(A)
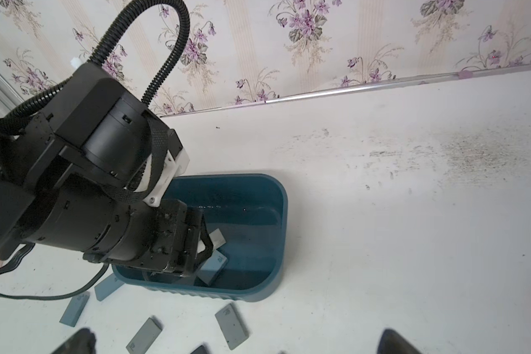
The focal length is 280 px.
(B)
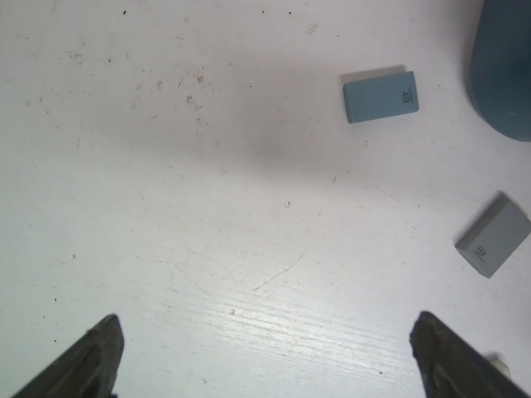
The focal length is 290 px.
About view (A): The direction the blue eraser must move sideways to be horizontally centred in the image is right.
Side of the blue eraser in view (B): right.
